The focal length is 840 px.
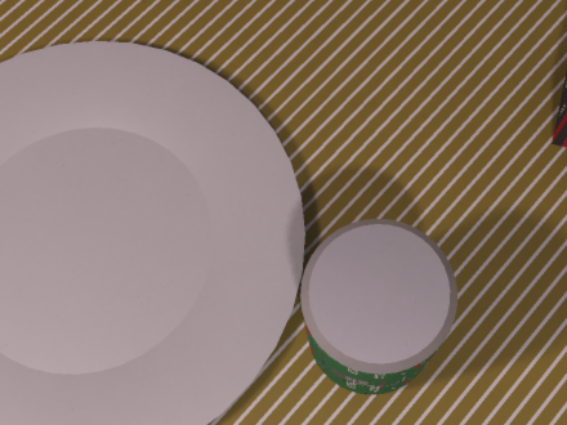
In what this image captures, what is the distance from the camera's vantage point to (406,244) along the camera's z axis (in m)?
0.397

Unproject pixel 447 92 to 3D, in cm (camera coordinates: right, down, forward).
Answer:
(10.7, -7.9, 53.8)

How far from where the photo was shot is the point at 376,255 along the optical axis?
0.396m

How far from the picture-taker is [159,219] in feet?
1.707

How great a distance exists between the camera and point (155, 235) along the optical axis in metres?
0.517

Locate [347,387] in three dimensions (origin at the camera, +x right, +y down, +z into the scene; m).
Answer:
(0.036, 0.096, 0.467)

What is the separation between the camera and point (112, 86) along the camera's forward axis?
0.542m

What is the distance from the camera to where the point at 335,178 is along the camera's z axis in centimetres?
52.5

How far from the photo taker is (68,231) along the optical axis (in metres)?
0.522

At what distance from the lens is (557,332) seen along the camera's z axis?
1.600ft
